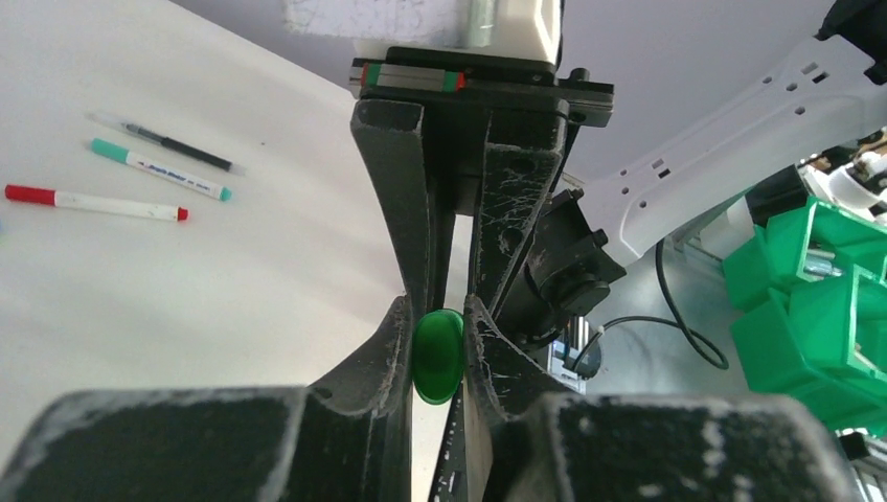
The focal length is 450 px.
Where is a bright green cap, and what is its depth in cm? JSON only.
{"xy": [438, 360], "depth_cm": 11.8}
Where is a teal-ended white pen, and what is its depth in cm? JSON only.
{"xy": [106, 149], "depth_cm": 38.0}
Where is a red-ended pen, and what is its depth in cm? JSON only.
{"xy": [23, 194], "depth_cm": 32.8}
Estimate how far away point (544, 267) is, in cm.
38.1
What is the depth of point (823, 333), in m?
0.545
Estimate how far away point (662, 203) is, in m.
0.335
